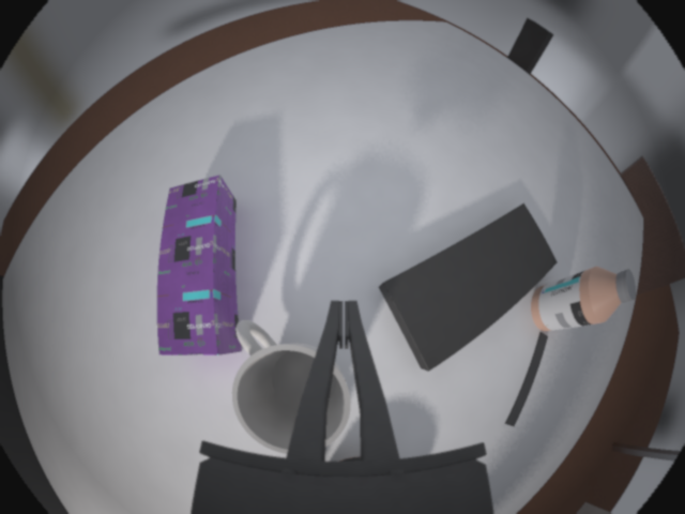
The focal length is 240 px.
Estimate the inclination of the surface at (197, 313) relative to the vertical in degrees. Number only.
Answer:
90
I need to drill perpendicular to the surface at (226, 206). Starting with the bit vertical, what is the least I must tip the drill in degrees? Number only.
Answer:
90
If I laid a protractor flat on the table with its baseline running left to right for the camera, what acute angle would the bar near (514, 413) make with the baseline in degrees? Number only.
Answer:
60
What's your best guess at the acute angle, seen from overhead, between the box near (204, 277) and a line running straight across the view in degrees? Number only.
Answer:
81
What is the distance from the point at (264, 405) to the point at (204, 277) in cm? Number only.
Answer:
11.4
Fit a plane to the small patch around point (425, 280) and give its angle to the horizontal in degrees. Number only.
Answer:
0
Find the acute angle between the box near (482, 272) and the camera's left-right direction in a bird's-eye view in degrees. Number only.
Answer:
26
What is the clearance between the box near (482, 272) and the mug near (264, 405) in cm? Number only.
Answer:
6.8
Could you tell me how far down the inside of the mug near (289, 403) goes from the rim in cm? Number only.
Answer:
7.7
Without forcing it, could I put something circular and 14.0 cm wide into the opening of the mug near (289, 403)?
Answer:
no
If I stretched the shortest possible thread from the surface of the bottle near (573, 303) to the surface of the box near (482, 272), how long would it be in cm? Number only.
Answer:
1.2
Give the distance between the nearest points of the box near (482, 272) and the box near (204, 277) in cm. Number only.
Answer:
14.0
